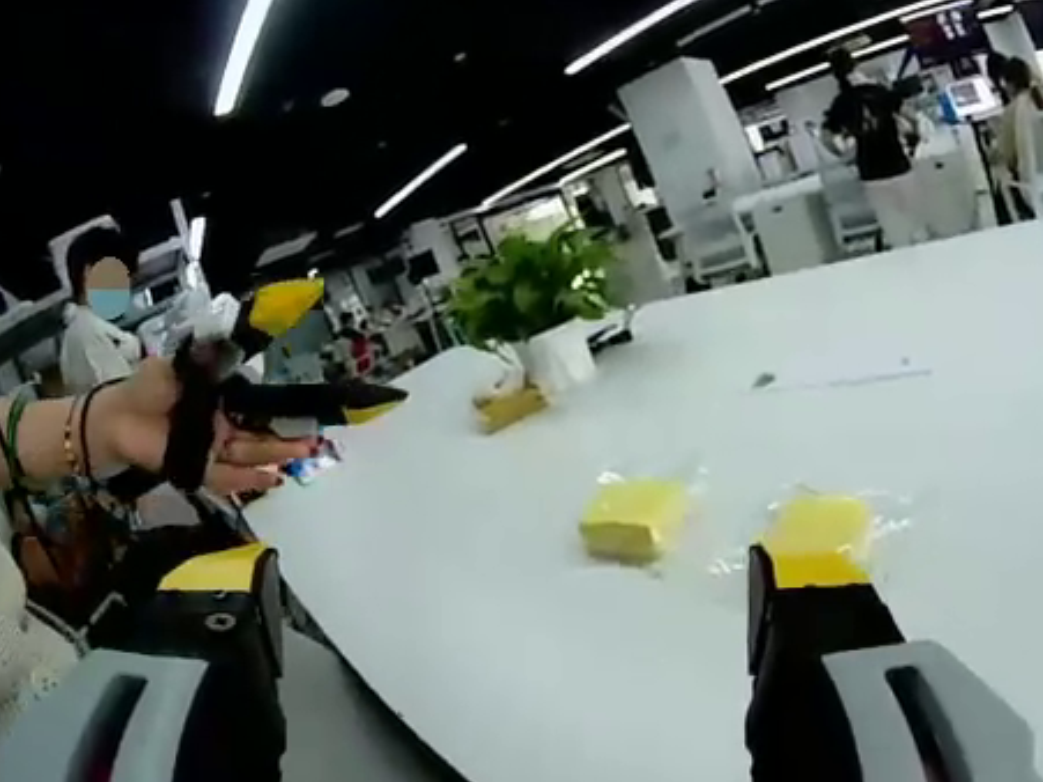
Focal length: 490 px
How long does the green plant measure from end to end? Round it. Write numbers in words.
Thirty-four centimetres.
